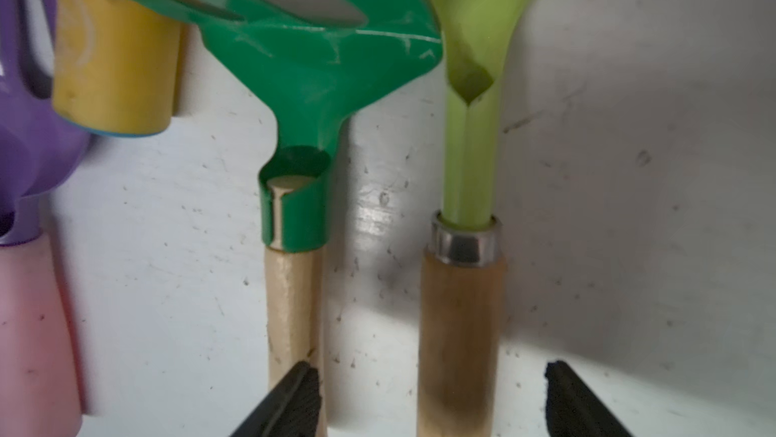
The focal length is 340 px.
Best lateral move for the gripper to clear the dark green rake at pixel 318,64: right.
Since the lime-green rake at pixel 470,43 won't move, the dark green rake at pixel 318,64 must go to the right in the image to meet it.
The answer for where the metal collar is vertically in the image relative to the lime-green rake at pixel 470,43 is down.
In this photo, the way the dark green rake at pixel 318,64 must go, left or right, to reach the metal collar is right.
